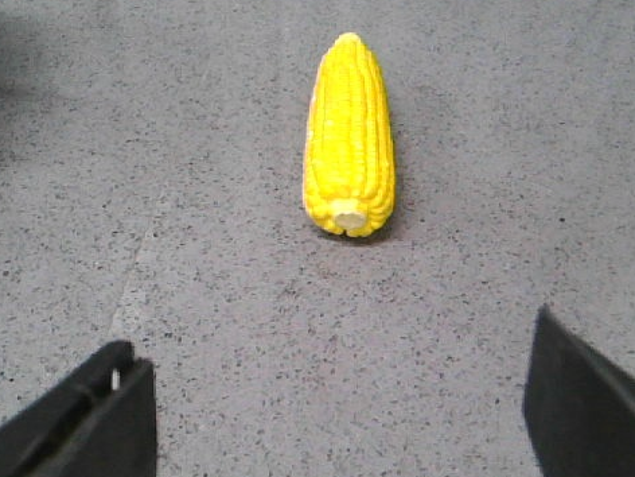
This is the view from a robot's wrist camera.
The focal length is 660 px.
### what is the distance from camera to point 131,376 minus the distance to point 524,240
-10.8 inches.

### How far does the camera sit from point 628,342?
13.2 inches.

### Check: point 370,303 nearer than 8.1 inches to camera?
No.

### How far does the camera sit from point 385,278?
14.0 inches.

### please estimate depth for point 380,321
13.2 inches.

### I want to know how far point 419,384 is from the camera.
12.4 inches.

